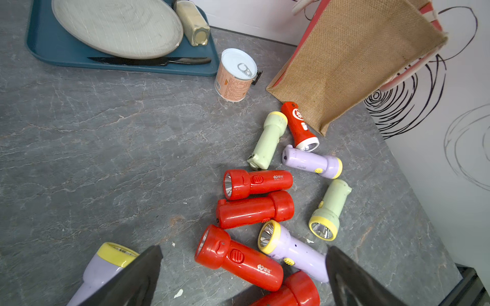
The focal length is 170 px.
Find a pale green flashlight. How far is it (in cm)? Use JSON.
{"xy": [259, 160], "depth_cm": 29.8}
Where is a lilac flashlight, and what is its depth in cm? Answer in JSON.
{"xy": [325, 165], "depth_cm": 34.6}
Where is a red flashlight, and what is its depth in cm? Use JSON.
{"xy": [220, 252], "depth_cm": 21.0}
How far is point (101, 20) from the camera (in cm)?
31.1
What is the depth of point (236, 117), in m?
0.36
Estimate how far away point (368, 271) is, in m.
0.33
